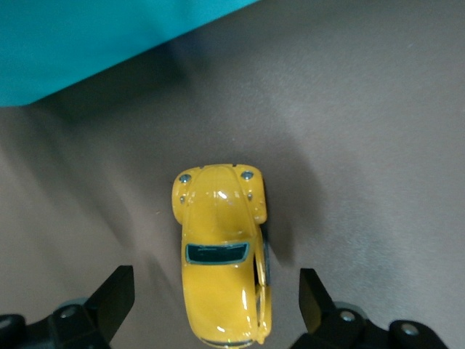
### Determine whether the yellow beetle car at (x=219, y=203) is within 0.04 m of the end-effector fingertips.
no

